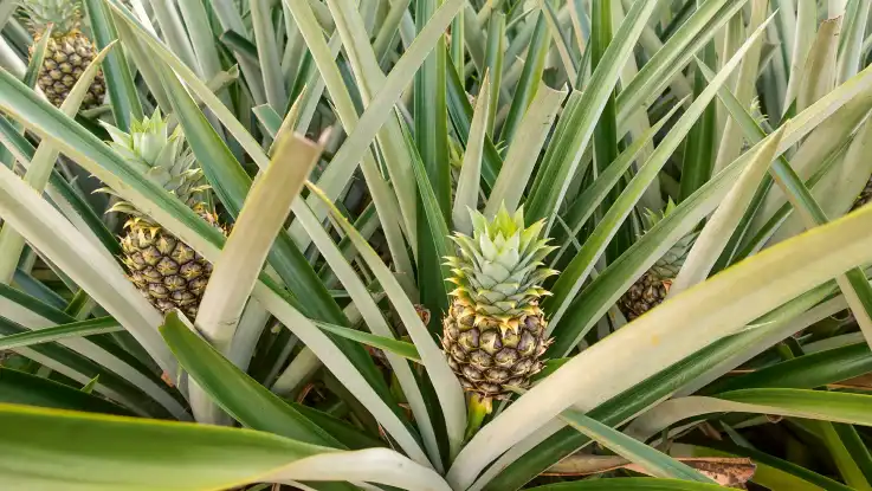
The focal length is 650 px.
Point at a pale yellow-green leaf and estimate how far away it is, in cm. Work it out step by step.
Position in the image: (417, 335)
Edge pixels: (312, 186), (462, 441)
Apparent size = sqrt((462 - 312)**2 + (441 - 186)**2) = 296 px
Actual size ~ 29.0 cm
Depth = focal length * actual size / apparent size = 650 * 29.0 / 296 = 63.7 cm
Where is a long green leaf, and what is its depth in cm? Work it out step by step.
Position in the image: (633, 193)
Edge pixels: (548, 309), (770, 18)
Apparent size = sqrt((770 - 548)**2 + (309 - 18)**2) = 366 px
Actual size ~ 38.7 cm
Depth = focal length * actual size / apparent size = 650 * 38.7 / 366 = 68.7 cm
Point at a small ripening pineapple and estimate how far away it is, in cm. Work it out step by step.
Position in the image: (143, 234)
Edge pixels: (155, 111), (174, 308)
Apparent size = sqrt((174 - 155)**2 + (308 - 111)**2) = 198 px
Actual size ~ 21.6 cm
Depth = focal length * actual size / apparent size = 650 * 21.6 / 198 = 70.9 cm
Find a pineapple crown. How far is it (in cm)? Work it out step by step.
Position in the image: (501, 266)
Edge pixels: (496, 320), (504, 206)
Apparent size = sqrt((504 - 496)**2 + (320 - 206)**2) = 114 px
Actual size ~ 11.1 cm
Depth = focal length * actual size / apparent size = 650 * 11.1 / 114 = 63.3 cm
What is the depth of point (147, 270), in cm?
70.5
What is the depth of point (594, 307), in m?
0.720
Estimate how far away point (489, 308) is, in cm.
64.3
